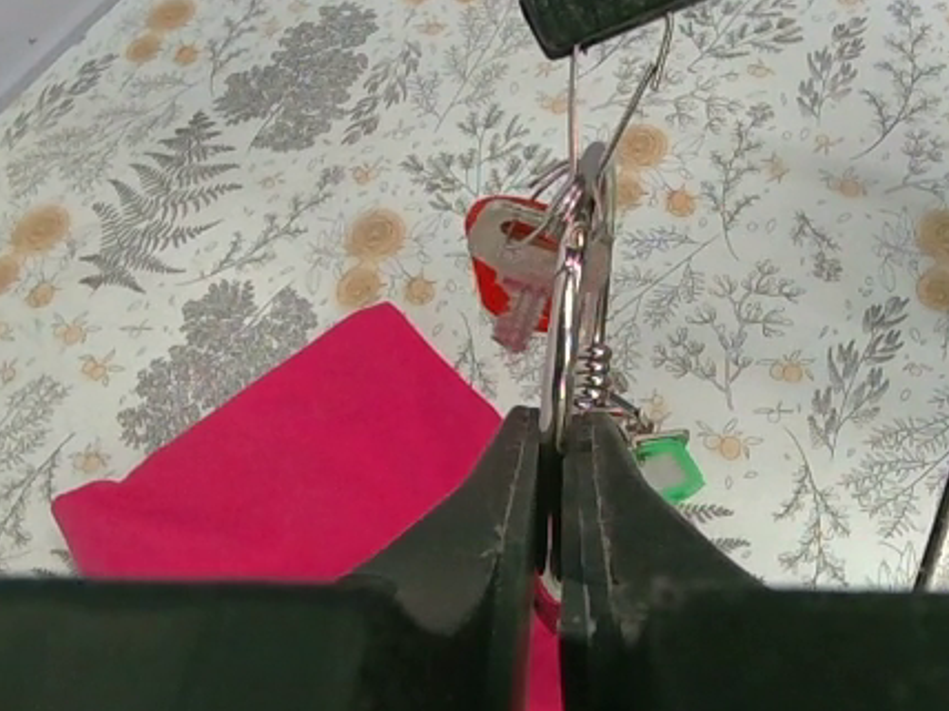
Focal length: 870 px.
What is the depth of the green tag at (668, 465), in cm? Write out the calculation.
Actual size ≈ 3.7 cm
Endpoints: (658, 434), (680, 501)
Apparent size = √((680 - 658)² + (501 - 434)²) = 71 px
Distance = focal length · actual size / apparent size = 870 · 3.7 / 71 = 45.3 cm
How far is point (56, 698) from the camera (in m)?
0.031
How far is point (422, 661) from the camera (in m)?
0.042
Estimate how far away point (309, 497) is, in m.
0.449
